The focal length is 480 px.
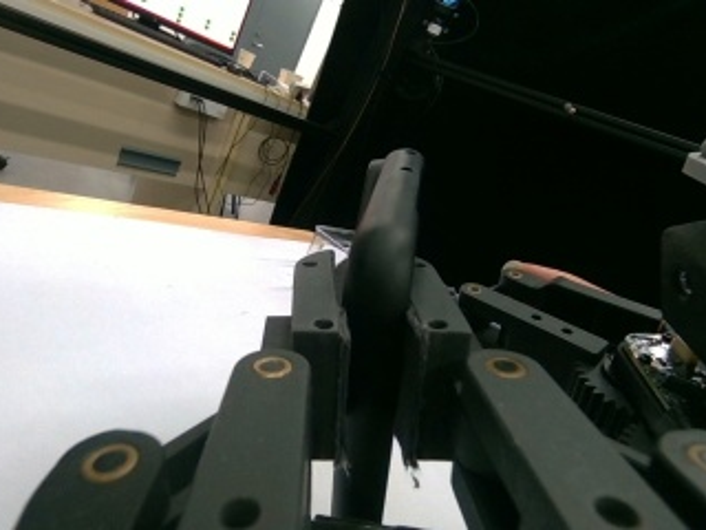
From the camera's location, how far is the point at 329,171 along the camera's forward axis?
161.5cm

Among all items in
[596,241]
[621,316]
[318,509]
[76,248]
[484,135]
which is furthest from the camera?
[484,135]

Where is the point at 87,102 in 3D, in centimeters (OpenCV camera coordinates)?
(-77.6, -47.4, 133.0)

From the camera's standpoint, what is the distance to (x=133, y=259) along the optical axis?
0.41 m

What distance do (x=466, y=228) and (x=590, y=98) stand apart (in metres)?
0.45

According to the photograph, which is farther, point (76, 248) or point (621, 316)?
point (76, 248)

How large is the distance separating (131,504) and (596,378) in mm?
132

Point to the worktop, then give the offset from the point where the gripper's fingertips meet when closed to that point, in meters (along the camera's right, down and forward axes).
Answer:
(9,332), offset (-0.204, 0.033, 0.154)

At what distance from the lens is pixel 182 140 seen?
157.9 cm

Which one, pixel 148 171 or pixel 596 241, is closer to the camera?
pixel 596 241

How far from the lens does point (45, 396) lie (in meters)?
0.24

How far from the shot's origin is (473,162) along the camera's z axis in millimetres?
1440

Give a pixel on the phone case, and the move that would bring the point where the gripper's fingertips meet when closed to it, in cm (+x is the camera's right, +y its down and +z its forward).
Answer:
(384, 266), offset (0.6, -0.7, -2.7)

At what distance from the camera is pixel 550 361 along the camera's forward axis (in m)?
0.15

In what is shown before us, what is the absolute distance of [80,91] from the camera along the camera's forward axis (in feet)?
4.27

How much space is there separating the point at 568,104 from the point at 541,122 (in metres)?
0.09

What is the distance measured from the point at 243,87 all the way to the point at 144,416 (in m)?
1.54

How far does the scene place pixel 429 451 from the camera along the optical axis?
8.6 centimetres

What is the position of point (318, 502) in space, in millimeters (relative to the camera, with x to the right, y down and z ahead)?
(-19, 130, 261)
